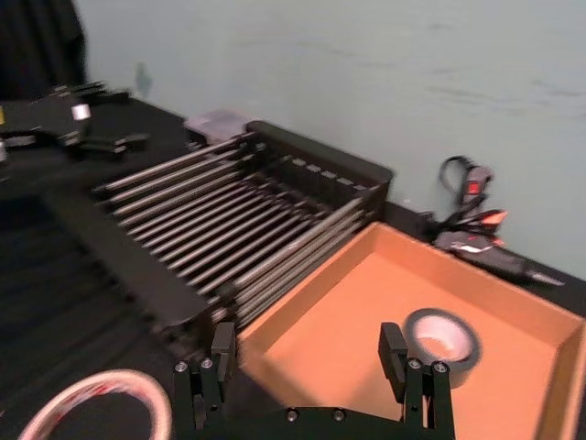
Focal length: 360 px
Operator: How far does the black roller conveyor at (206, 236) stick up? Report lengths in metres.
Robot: Approx. 0.089 m
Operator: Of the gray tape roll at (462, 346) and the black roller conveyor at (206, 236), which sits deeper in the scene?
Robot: The black roller conveyor
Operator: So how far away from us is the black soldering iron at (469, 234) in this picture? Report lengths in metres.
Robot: Approx. 0.386 m
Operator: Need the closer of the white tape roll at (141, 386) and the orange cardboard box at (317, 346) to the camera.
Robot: The white tape roll
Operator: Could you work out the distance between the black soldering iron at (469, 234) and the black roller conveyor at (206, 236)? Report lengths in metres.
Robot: Approx. 0.286 m
